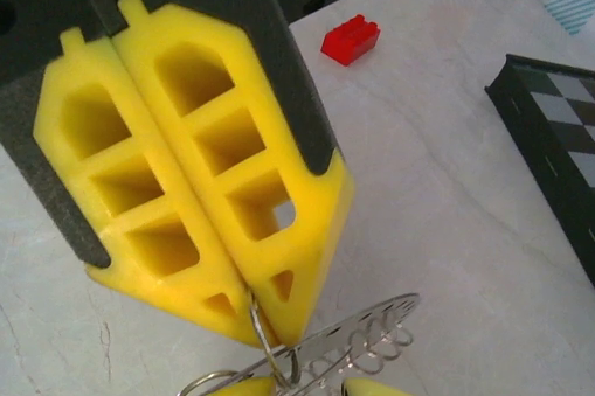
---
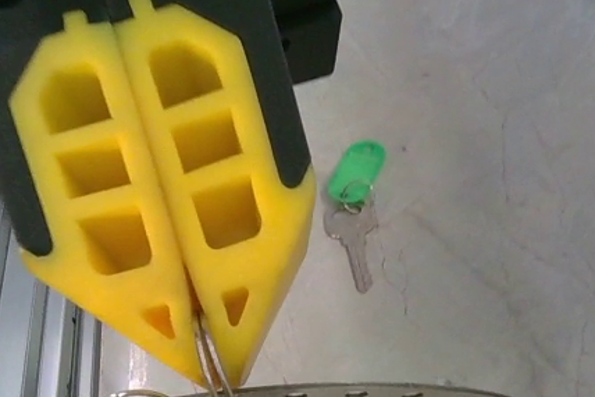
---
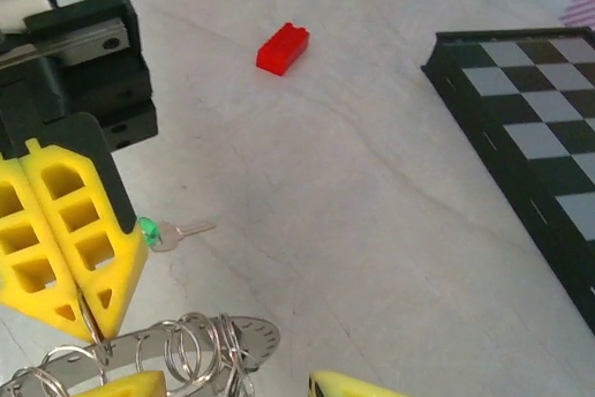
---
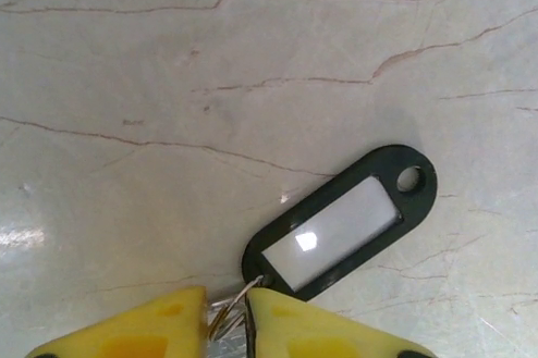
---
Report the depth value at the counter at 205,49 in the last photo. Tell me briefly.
79 mm from the camera.
